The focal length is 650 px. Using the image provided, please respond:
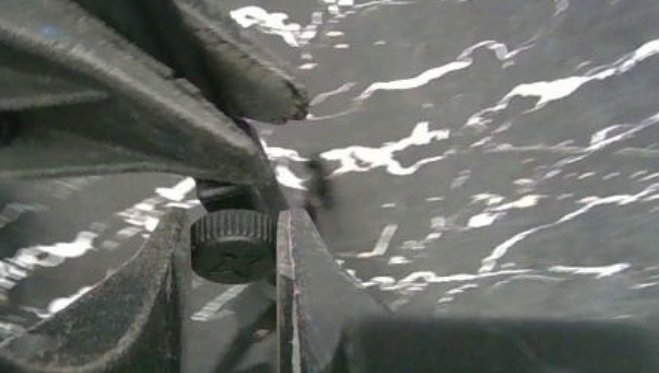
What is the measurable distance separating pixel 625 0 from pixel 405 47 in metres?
0.119

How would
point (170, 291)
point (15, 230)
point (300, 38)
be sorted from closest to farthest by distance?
point (170, 291) < point (15, 230) < point (300, 38)

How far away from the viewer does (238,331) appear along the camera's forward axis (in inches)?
11.80

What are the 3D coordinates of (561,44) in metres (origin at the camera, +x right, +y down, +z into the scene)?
(0.122, -0.075, 0.351)

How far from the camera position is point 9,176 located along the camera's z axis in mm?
154

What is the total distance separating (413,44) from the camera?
37.2 cm

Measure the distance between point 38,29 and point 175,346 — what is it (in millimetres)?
62

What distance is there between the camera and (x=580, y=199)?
11.90 inches

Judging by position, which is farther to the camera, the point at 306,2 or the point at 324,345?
the point at 306,2

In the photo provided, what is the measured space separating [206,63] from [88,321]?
2.60 inches

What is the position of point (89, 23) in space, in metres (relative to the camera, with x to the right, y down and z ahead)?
(-0.045, -0.031, 0.117)

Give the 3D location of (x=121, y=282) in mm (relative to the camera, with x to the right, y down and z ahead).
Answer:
(-31, 14, 97)

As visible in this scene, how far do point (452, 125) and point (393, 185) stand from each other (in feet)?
0.148

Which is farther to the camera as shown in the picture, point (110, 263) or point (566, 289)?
point (110, 263)

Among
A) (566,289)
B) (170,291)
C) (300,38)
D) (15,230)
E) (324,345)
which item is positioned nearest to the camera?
(324,345)

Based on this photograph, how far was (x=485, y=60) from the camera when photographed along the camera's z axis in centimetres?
35.6

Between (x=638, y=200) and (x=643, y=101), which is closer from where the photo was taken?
(x=638, y=200)

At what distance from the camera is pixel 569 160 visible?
1.030 ft

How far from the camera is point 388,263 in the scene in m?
0.303

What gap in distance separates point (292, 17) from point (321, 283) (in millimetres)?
330

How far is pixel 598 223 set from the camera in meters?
0.294

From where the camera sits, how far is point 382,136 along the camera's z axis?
342 millimetres
